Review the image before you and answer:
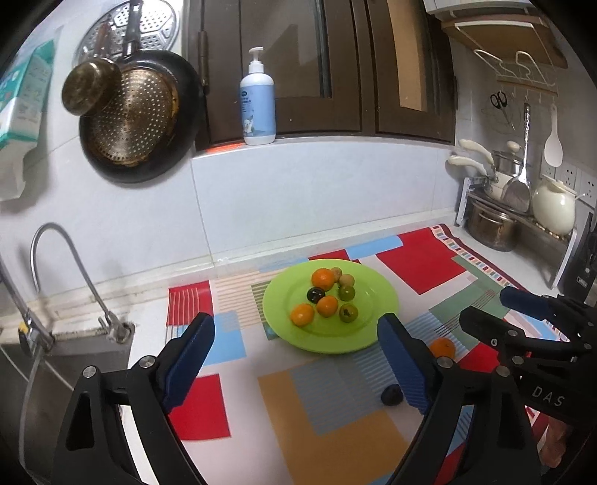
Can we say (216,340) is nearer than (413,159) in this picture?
Yes

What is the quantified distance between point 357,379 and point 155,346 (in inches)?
12.38

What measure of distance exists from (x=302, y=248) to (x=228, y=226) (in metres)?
0.15

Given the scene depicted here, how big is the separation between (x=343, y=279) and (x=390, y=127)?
0.41m

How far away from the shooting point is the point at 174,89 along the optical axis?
0.23m

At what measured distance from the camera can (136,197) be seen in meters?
0.32

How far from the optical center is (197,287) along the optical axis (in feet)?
1.35

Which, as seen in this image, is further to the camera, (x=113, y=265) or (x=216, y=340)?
(x=113, y=265)

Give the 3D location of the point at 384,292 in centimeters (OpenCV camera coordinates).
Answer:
(15.3, 6.8, 37.2)

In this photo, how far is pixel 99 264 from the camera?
0.34 meters

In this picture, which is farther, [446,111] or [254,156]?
[446,111]

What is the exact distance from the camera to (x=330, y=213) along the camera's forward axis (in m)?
0.47

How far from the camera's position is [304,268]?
1.455 ft

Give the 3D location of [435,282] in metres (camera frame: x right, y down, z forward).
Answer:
(0.283, 0.060, 0.401)

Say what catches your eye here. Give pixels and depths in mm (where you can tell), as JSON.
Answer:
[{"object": "rack", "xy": [522, 209]}, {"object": "curved tap", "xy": [81, 268]}, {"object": "soap bottle", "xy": [257, 101], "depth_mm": 321}, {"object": "green plate", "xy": [373, 319]}, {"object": "pan", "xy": [138, 119], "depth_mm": 230}]

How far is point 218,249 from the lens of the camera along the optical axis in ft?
1.40

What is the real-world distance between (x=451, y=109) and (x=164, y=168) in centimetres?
81.2

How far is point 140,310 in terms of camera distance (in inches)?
14.86
